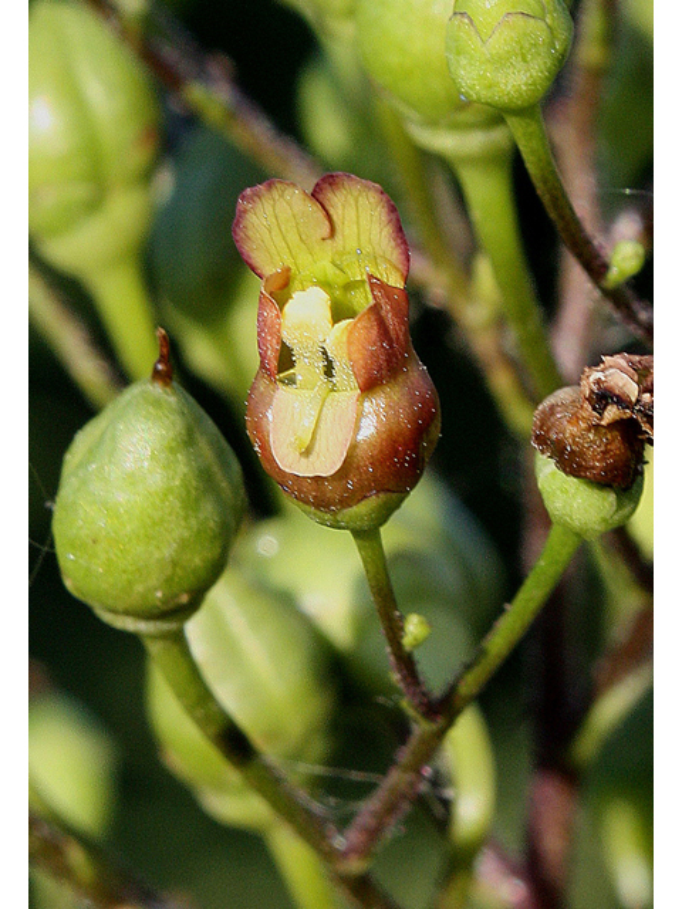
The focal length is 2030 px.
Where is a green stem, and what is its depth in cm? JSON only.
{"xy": [458, 700], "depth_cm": 6.0}
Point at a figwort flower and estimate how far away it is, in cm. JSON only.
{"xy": [336, 350], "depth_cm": 5.2}
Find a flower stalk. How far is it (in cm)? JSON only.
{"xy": [570, 219], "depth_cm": 5.9}
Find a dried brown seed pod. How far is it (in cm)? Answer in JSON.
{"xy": [600, 422], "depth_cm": 5.2}
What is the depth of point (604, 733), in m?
0.079
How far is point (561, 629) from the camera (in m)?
0.082
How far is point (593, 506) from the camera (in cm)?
5.4
